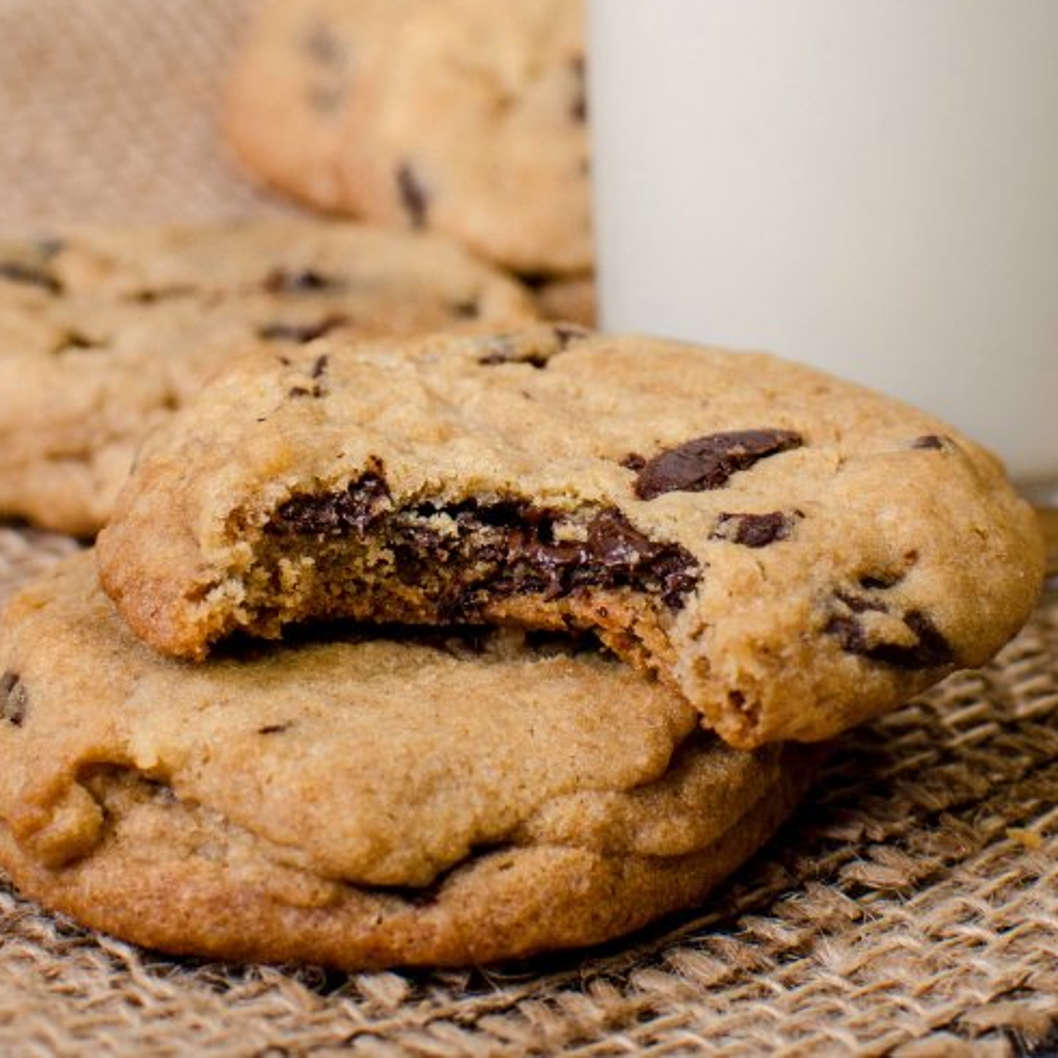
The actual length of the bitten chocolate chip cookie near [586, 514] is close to 7.6 cm.
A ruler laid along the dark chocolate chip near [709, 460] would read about 1.5 cm.
